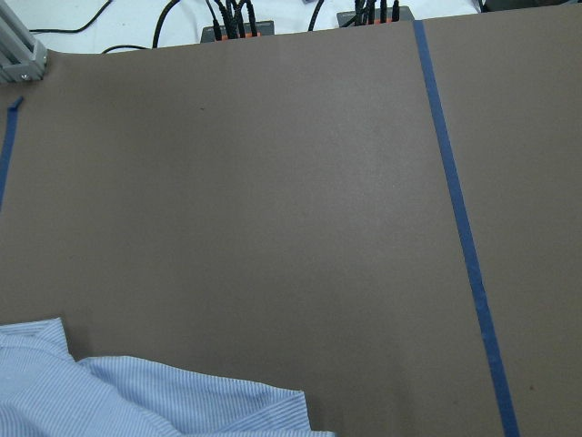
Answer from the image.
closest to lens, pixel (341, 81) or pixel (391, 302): pixel (391, 302)
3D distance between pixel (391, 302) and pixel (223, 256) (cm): 13.9
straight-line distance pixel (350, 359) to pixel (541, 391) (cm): 13.5
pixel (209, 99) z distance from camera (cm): 40.1
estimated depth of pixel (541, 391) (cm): 29.5
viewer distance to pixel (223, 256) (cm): 34.4
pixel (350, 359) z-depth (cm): 31.0
